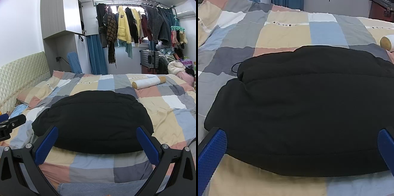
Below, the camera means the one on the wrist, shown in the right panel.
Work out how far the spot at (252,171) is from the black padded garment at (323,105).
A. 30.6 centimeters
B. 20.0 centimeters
B
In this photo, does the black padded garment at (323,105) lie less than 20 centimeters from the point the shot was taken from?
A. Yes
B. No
B
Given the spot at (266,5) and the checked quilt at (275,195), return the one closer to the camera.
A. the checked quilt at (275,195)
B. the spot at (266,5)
A
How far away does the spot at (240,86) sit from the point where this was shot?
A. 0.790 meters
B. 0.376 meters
B
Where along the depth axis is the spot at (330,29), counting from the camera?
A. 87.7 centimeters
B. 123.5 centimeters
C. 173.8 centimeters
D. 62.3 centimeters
A
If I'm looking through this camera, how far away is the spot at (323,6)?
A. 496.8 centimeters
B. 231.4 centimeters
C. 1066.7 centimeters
B
